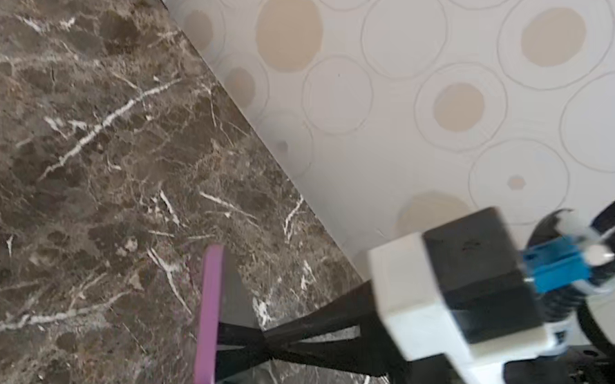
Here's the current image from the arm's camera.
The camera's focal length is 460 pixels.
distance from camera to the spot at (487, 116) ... 637 millimetres.
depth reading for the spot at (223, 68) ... 742 millimetres.
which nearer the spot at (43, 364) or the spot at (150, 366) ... The spot at (43, 364).
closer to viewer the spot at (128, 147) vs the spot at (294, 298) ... The spot at (128, 147).
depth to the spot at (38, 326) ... 305 millimetres.
